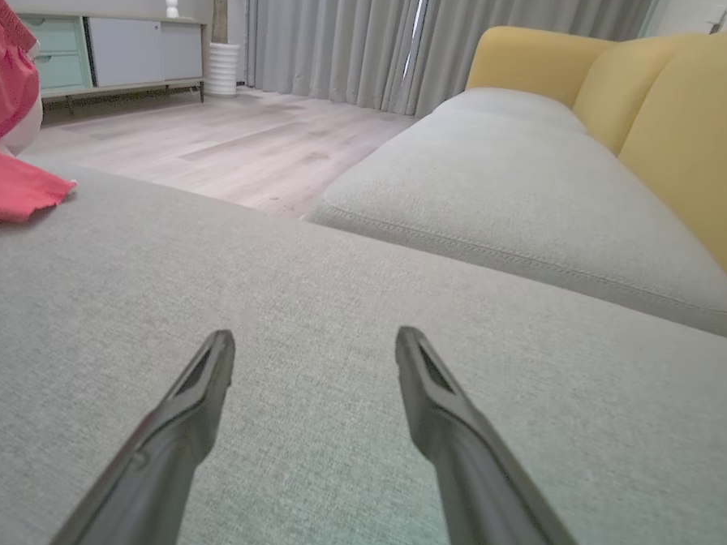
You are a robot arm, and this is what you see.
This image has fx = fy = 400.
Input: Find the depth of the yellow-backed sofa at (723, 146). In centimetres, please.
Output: 76 cm.
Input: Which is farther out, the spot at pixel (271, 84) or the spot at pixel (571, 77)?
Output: The spot at pixel (271, 84).
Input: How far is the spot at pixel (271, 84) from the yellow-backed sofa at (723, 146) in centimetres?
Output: 357 cm.
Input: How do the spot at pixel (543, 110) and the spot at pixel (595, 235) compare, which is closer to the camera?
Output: The spot at pixel (595, 235).
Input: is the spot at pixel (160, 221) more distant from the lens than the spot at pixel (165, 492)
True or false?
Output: True.
